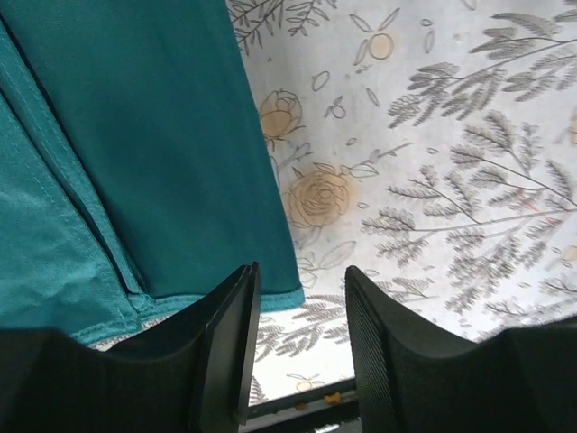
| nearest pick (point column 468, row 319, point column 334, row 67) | point column 334, row 67 |
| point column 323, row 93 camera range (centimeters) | 15.0 |
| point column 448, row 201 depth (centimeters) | 17.5 |
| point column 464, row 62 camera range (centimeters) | 14.9 |
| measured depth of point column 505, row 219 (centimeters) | 18.2 |
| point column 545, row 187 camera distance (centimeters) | 17.6 |
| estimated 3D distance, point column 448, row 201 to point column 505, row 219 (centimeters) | 3.3 |
